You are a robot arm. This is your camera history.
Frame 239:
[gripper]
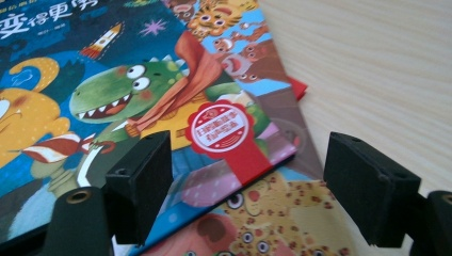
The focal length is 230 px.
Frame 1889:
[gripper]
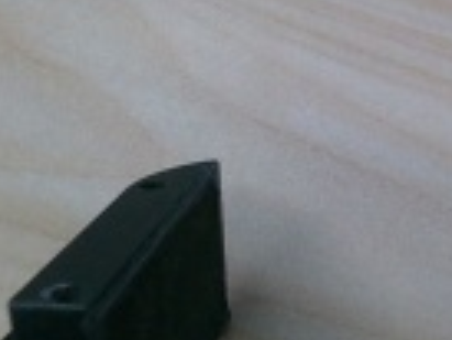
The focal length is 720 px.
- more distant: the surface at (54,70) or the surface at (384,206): the surface at (54,70)
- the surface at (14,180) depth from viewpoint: 12.7 centimetres
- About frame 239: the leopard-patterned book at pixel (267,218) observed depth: 10.7 centimetres
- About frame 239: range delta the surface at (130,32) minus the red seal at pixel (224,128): 5.4 centimetres
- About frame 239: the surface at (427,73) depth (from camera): 17.8 centimetres
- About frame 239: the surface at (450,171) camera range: 13.8 centimetres
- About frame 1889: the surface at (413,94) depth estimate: 11.9 centimetres
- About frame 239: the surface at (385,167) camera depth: 6.6 centimetres
